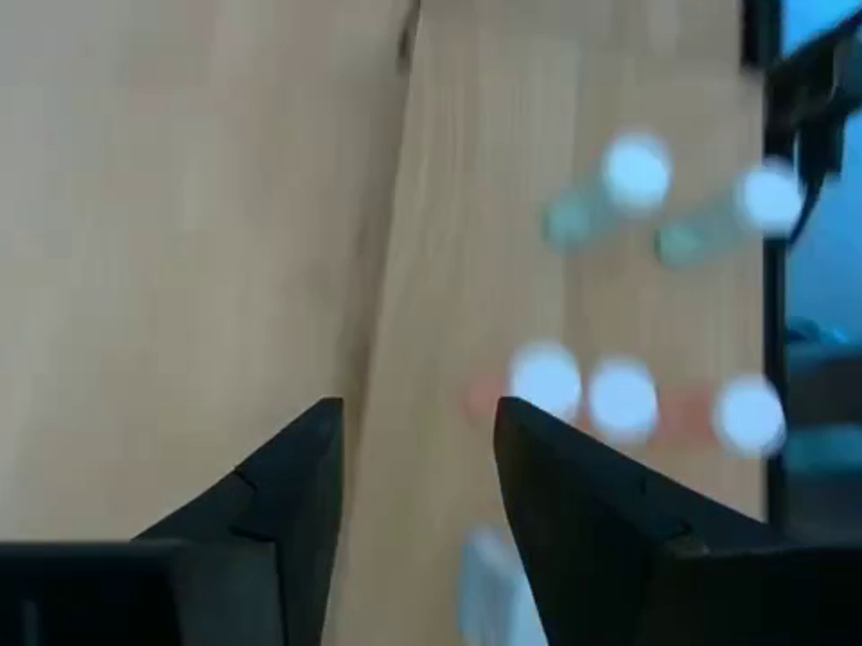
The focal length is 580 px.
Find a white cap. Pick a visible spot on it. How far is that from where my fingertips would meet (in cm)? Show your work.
Where the fingertips would meet: pixel (418, 429), depth ≈ 11.0 cm
White cap: pixel (747, 406), depth ≈ 21.6 cm
Ahead = object depth − fingertip depth = 21.6 − 11.0 = 10.6 cm
Right of the fingertips ≈ 13.4 cm
Down from the fingertips ≈ 1.0 cm
Straight-line distance = √(ahead² + right² + down²) = √(10.6² + 13.4² + 1.0²) = 17.1 cm
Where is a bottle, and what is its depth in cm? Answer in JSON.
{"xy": [760, 209], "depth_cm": 23.4}
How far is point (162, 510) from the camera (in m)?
0.28
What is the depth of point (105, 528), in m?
0.27
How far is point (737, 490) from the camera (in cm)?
27.8
